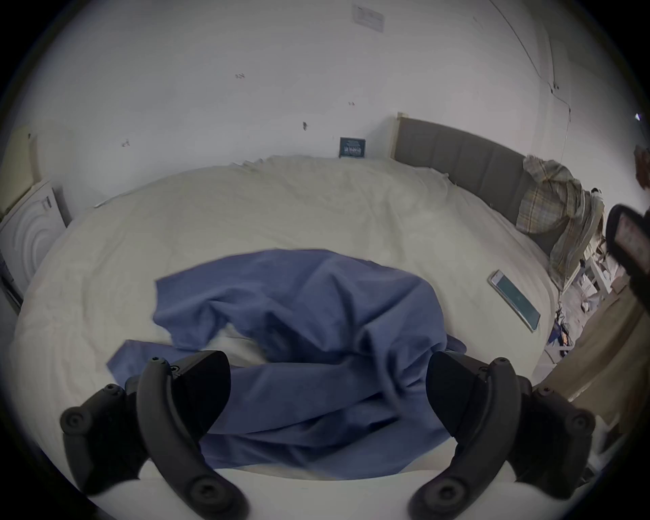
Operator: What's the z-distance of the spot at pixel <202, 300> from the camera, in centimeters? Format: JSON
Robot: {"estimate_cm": 18.9}
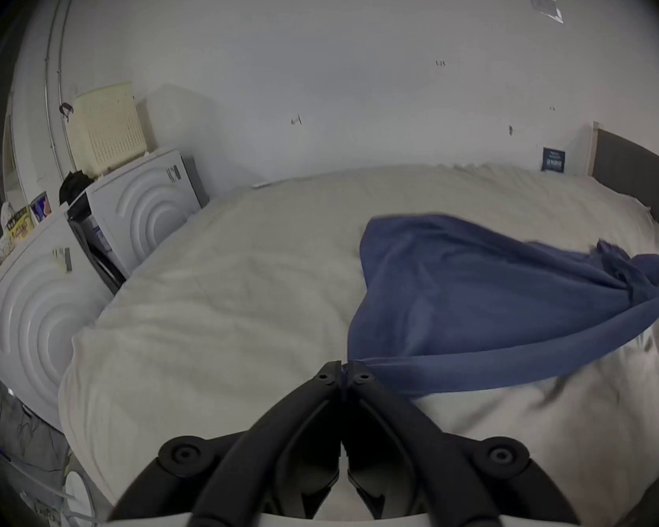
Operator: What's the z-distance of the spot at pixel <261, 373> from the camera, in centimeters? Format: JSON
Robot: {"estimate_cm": 24.2}
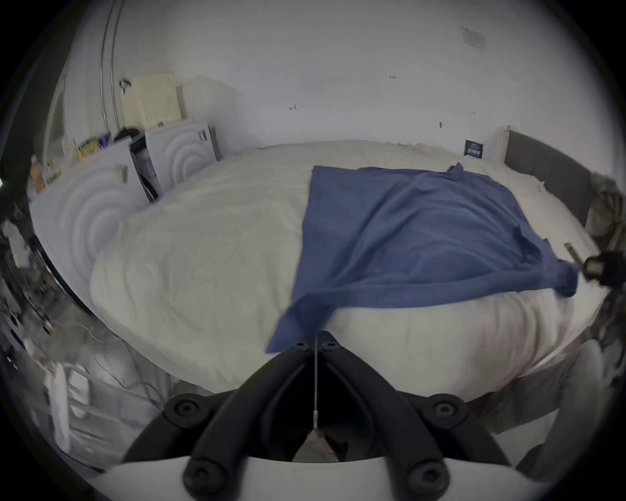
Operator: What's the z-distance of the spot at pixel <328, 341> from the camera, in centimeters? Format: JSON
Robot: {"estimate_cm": 9.7}
